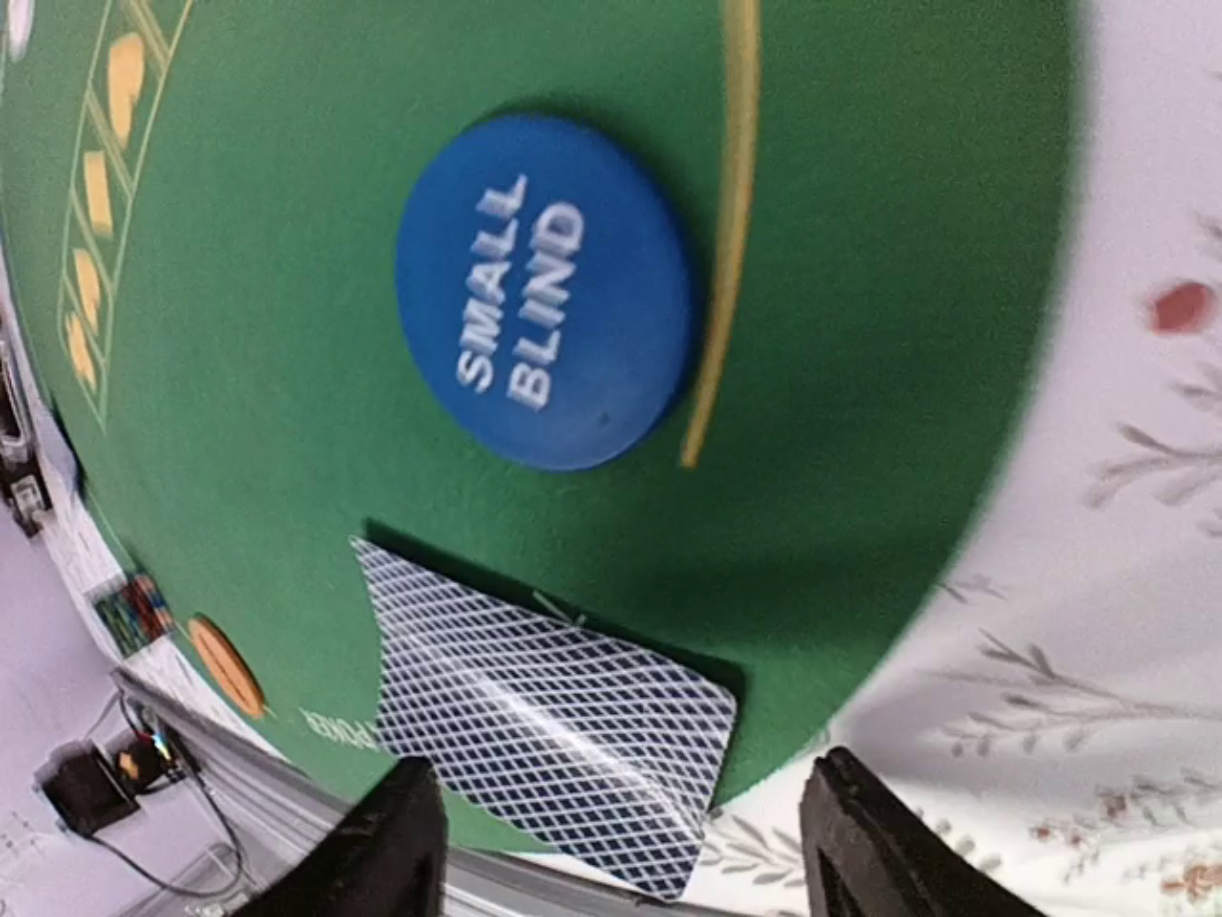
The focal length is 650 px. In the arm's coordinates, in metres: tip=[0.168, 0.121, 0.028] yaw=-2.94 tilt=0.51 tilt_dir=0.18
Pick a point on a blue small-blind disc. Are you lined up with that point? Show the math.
Blue small-blind disc: at (541, 258)
Going straight down, the gripper lands at: (659, 735)
Gap right in the image ≈ -0.017 m
Gap up in the image ≈ 0.076 m
Image right, in the arm's axes = (cos(yaw), sin(yaw)) = (cos(-2.94), sin(-2.94)) = (-0.980, -0.200)
Image up, in the arm's axes = (-sin(yaw), cos(yaw)) = (0.200, -0.980)
Move = gap right × image right + gap up × image up = -0.017 × (-0.980, -0.200) + 0.076 × (0.200, -0.980) = (0.032, -0.071) m
New position = tip + move = (0.168, 0.121) + (0.032, -0.071) = (0.200, 0.050) m
Distance to move = √(0.032² + (-0.071)²) = 0.078 m
Lined up (within 0.02 m)? 0.078 ≥ 0.02, so no
